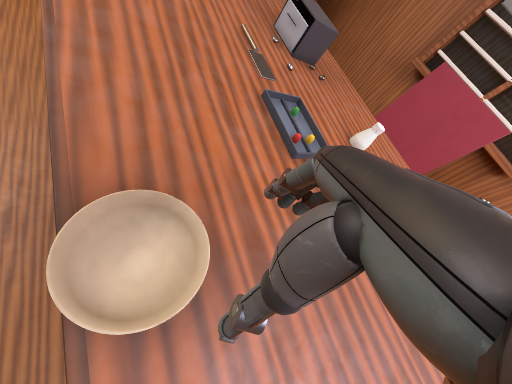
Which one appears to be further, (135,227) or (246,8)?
(246,8)

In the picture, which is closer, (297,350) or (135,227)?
(135,227)

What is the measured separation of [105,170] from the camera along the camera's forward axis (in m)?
0.253

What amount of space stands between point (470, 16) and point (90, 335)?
2660mm

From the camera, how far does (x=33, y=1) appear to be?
4.020 ft

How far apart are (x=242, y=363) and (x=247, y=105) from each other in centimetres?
45.5

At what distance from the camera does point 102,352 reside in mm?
182

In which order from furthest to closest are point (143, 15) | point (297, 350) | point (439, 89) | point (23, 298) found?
point (439, 89), point (23, 298), point (143, 15), point (297, 350)

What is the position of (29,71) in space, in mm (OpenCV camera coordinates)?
(-1128, -600, 1028)

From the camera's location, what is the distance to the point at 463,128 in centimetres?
116.8

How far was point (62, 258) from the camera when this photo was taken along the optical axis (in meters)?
0.172

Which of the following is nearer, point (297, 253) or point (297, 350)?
point (297, 253)

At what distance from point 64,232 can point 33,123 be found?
1.186 metres

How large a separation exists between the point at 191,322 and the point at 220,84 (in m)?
0.442

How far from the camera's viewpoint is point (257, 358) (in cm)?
24.1

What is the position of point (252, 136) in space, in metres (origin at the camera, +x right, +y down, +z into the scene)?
(-0.007, -0.115, 0.426)

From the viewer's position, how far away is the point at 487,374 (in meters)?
0.044

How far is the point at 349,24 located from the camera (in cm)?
234.0

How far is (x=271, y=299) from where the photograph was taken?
108 millimetres

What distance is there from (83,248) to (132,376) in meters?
0.124

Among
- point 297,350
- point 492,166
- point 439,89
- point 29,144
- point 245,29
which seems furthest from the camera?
point 492,166

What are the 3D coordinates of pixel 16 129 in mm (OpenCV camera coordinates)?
(-1032, -269, 889)

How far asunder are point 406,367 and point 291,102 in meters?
0.612
